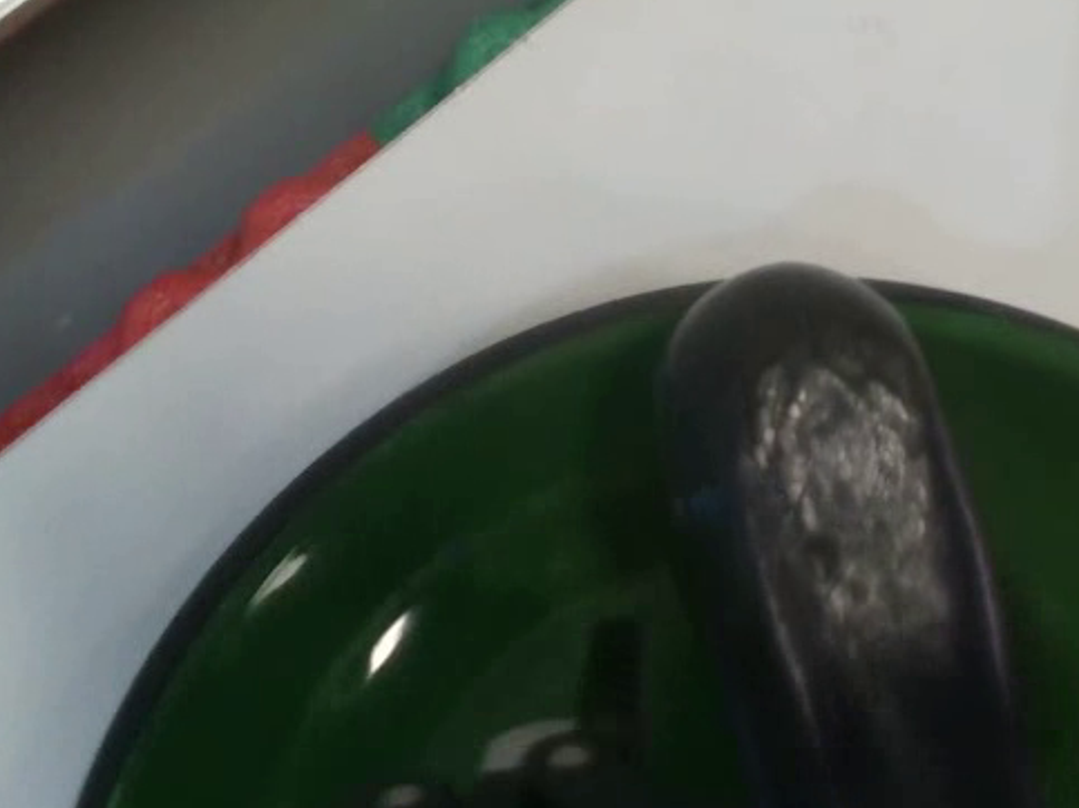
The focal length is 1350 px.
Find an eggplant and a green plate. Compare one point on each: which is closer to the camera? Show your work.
Eggplant: pixel (834, 570), depth ≈ 19.6 cm
Green plate: pixel (396, 617), depth ≈ 23.7 cm
Comparison: 19.6 < 23.7
Closer to the camera: eggplant
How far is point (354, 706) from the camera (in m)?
0.235
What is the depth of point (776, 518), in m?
0.198
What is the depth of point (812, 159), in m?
0.266
